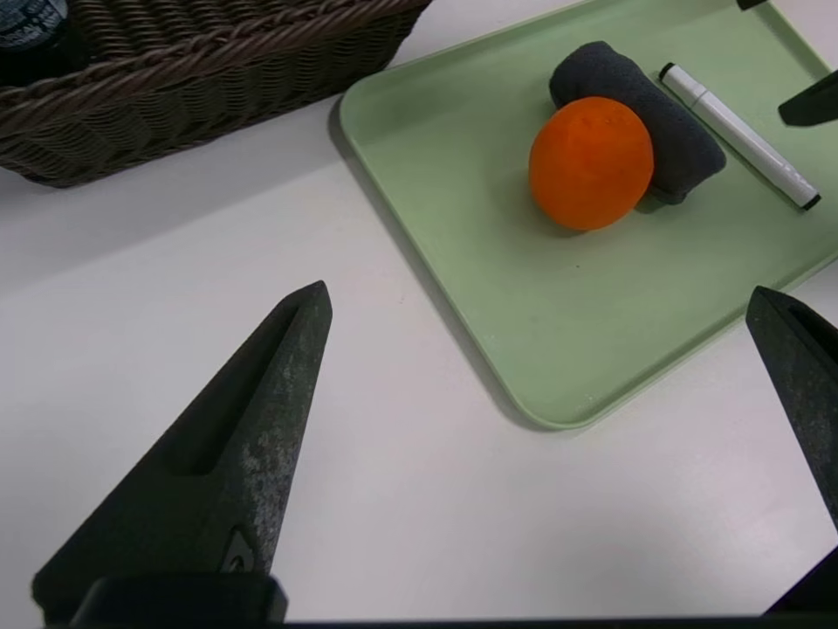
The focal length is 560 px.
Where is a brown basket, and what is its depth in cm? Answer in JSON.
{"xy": [215, 64], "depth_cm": 26.6}
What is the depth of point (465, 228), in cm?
36.3
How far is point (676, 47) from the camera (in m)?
0.451
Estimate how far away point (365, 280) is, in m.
0.341
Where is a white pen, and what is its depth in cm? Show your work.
Pixel: (723, 120)
Edge pixels: (664, 68), (815, 204)
Size in the image = sqrt((815 - 664)^2 + (204 - 68)^2) = 203 px
Physical size: about 15.0 cm
Depth = focal length * physical size / size in the image = 560 * 15.0 / 203 = 41.4 cm
